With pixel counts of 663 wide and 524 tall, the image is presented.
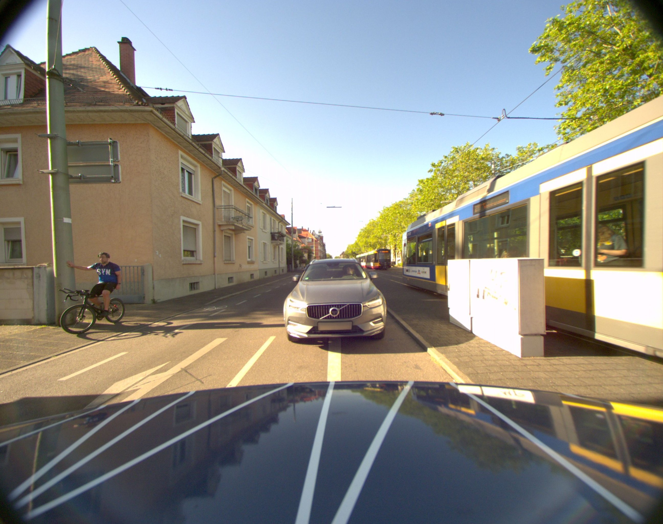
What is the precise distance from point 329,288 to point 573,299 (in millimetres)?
4006

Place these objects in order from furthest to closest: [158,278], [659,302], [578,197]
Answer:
[158,278]
[578,197]
[659,302]

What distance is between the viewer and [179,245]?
35.9ft

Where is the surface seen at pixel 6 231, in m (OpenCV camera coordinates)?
(-13.23, -1.32, 9.43)

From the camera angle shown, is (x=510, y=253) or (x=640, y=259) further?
(x=510, y=253)

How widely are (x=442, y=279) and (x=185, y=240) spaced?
465 inches

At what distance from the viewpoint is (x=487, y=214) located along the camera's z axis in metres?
5.55

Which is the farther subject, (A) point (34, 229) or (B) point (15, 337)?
(A) point (34, 229)

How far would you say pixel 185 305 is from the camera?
9.65 meters

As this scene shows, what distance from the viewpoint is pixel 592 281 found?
10.7 feet

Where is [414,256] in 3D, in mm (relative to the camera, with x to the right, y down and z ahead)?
(3718, -369, 10562)

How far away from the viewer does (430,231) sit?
8.67 m

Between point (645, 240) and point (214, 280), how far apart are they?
15506 mm

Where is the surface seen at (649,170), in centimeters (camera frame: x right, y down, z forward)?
(359, -107, 264)

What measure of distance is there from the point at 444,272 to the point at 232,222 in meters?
12.3

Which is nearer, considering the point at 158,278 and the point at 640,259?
the point at 640,259

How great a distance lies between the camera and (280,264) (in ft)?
99.6

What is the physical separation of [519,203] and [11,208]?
1702 cm

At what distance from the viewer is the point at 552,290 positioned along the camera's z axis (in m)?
3.82

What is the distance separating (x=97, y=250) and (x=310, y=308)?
10.5 meters

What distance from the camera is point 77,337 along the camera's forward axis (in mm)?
5619

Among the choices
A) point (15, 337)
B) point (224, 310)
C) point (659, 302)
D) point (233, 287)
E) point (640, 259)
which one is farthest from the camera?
point (233, 287)

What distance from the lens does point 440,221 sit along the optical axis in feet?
25.9
